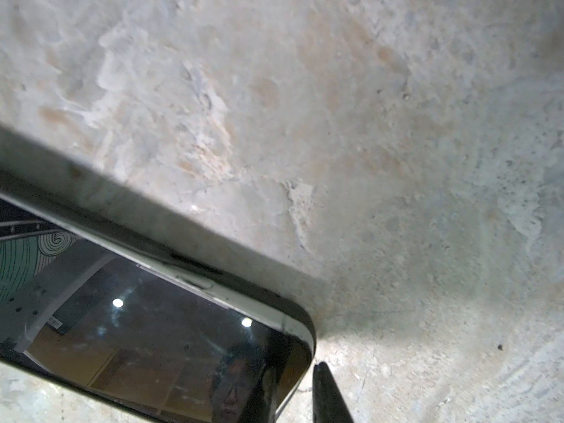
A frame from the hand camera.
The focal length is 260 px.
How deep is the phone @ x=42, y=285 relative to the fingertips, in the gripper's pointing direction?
1.5cm.

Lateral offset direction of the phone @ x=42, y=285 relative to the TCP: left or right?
Left.

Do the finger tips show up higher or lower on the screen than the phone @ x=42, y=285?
Lower.

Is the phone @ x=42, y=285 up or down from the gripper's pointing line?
Up.

